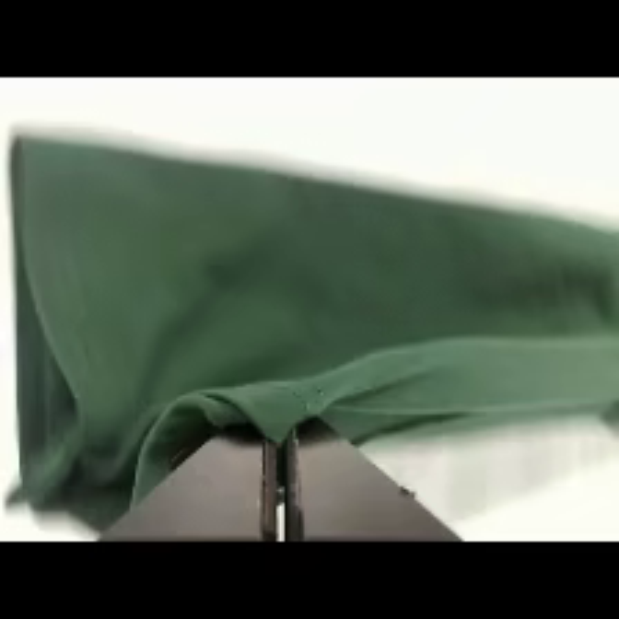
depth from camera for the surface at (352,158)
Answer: 13.5 in
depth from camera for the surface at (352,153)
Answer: 13.5 in
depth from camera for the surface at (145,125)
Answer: 10.8 in
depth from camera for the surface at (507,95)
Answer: 16.6 in
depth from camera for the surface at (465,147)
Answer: 15.7 in
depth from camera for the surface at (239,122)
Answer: 11.9 in
